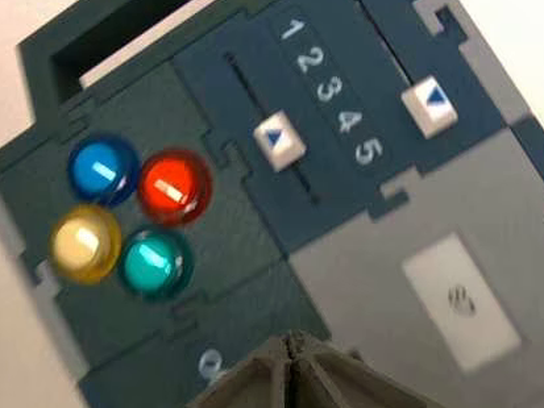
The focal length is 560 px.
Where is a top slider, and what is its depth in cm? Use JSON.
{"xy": [430, 105], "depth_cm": 20.6}
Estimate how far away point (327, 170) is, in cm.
22.7
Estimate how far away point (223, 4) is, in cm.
23.7
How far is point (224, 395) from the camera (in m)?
0.097
